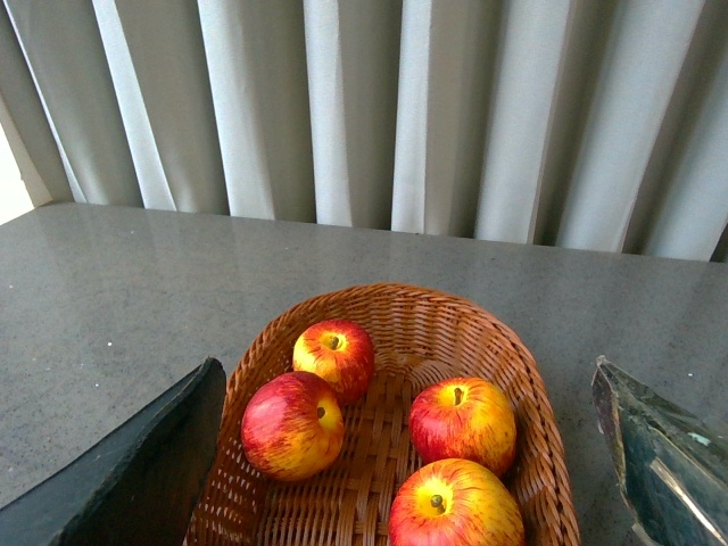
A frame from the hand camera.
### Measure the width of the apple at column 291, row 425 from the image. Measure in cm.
about 7.0 cm

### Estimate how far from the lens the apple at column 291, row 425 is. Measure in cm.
about 29.1 cm

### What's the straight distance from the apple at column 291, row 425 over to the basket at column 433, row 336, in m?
about 0.194 m

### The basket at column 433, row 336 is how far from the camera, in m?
about 0.442 m

